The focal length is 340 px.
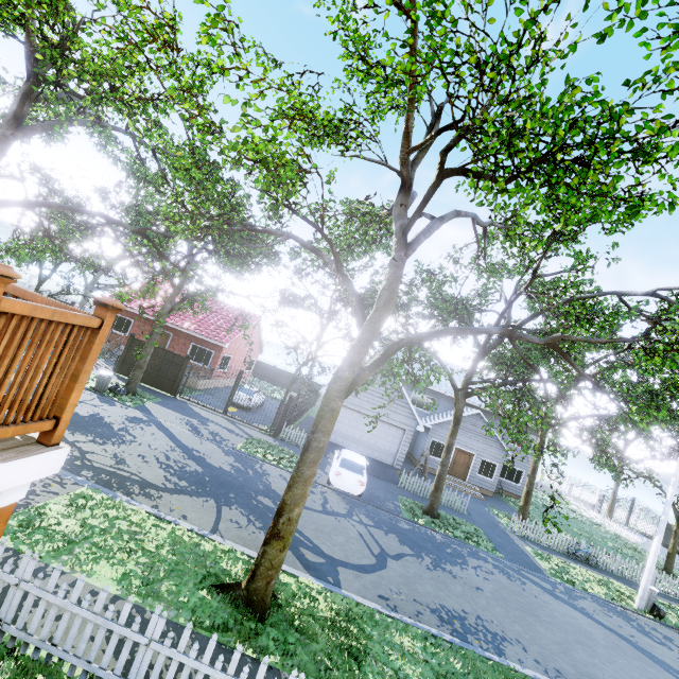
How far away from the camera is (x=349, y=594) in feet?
28.4

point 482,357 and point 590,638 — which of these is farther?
point 482,357

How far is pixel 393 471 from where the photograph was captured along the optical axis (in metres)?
20.6

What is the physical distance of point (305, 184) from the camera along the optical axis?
707cm

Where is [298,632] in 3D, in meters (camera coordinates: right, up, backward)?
(-0.81, -5.79, -6.70)

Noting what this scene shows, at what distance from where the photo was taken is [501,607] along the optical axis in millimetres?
10781

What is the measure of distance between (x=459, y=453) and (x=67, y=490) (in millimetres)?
24406

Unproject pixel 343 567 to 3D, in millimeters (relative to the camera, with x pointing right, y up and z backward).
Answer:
(106, -6509, -9711)

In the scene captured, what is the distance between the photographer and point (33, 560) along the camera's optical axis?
15.5 feet

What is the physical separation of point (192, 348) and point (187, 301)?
18.8ft

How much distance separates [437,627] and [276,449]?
1093cm

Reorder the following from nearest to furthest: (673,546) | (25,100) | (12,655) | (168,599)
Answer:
(12,655), (168,599), (25,100), (673,546)

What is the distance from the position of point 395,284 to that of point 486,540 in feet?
49.8

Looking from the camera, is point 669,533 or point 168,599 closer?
point 168,599

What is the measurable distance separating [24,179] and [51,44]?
14.0 feet

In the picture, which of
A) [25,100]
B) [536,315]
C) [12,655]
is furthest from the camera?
[536,315]

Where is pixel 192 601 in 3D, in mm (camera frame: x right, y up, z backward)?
(-2818, -5016, -6512)

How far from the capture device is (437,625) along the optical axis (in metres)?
8.74

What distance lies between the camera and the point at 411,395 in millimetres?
29594

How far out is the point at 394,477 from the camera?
20156mm

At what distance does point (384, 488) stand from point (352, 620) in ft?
35.5

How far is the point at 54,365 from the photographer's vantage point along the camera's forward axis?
87.8 inches

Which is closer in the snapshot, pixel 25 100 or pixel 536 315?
pixel 25 100
